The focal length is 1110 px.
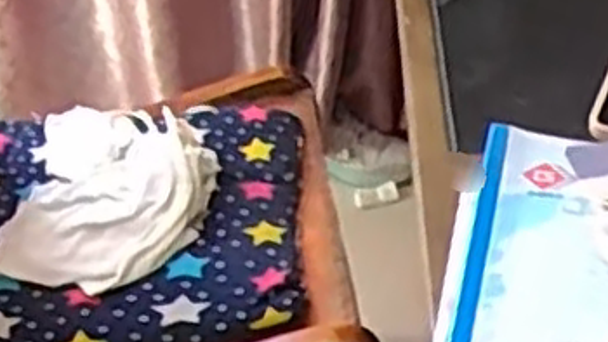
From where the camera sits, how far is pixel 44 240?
3.711ft

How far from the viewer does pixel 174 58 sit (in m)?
1.828

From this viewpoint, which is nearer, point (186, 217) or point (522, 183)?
point (522, 183)

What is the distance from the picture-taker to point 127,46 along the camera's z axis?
1865mm

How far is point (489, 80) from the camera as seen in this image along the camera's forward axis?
70.0cm

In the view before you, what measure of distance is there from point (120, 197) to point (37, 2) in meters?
0.777

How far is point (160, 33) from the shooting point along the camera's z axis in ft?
5.992

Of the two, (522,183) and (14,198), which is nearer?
(522,183)

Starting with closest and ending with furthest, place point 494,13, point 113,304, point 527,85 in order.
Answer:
point 527,85, point 494,13, point 113,304

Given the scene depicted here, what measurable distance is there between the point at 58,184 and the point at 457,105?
0.634 meters

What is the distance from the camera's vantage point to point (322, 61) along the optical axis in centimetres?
174.7

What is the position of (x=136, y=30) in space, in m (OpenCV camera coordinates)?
(-0.271, -0.227, 1.824)

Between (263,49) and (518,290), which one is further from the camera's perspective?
(263,49)

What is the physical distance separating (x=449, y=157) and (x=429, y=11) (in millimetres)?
164

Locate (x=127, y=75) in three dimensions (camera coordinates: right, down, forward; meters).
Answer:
(-0.297, -0.160, 1.894)

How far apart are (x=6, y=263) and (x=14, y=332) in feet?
0.316

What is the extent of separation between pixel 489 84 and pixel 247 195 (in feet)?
1.677

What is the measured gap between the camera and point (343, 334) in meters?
1.014

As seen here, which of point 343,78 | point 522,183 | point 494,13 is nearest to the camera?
point 522,183

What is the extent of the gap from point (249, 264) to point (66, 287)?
18.1 centimetres

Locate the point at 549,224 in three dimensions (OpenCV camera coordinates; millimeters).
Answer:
(117, 26, 527)

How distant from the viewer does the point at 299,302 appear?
1.043m

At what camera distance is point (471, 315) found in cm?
49.0
